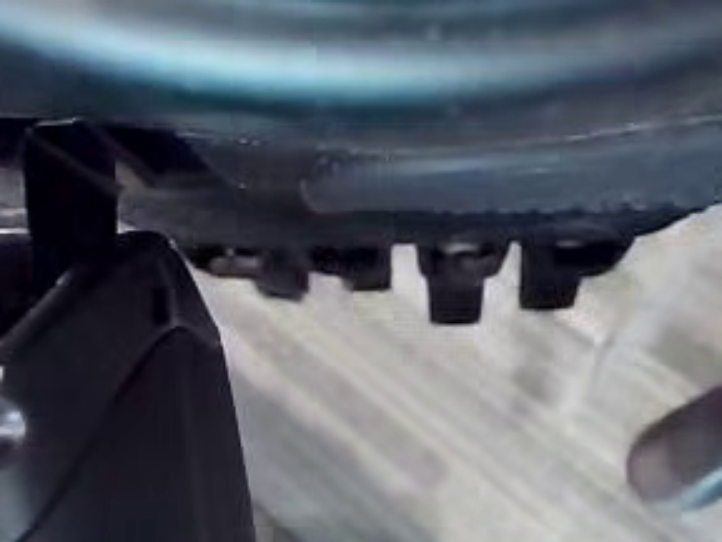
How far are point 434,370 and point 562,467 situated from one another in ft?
0.417

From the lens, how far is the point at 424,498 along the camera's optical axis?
0.617m

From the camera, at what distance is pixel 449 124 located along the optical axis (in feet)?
0.188

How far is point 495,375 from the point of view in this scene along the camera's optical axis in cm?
61.6

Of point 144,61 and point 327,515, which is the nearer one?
point 144,61

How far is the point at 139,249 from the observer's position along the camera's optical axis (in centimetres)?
6.6

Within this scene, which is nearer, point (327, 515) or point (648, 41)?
point (648, 41)

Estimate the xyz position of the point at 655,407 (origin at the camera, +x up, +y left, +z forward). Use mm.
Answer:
(-105, -224, 579)

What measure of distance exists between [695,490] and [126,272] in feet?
1.813

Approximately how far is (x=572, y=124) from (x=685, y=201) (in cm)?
2.4

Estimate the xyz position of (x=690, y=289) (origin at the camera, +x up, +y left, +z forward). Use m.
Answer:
(-0.016, -0.249, 0.586)

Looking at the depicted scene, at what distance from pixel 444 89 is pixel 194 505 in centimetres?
4.0

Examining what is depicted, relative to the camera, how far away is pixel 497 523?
598 millimetres

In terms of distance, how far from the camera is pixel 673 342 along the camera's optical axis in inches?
22.95

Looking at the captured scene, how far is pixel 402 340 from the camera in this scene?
2.112 feet

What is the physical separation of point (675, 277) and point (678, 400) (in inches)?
3.68

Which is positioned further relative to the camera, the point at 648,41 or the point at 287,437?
the point at 287,437

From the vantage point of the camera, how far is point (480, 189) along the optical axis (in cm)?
7.2

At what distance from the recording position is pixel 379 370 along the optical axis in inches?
25.40

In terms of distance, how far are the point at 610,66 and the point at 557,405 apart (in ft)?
1.886

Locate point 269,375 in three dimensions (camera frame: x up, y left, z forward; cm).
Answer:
(-9.5, 8.3, 67.5)
